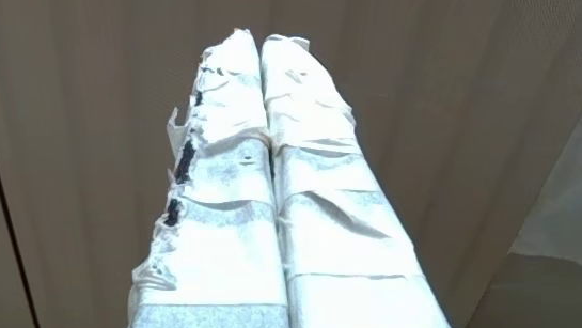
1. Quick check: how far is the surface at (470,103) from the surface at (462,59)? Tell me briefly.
0.04 m
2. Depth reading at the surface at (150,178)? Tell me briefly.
Roughly 0.53 m from the viewpoint.
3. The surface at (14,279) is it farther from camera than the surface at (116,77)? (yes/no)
Yes
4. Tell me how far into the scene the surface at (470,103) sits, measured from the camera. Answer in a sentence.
The camera is 0.49 m from the surface at (470,103).
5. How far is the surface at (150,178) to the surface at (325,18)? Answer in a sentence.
I'd say 0.19 m.
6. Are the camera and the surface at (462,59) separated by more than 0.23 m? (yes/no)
Yes
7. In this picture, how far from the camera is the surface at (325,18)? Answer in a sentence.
It's about 0.43 m away.
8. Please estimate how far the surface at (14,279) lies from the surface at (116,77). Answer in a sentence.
The distance is about 0.27 m.
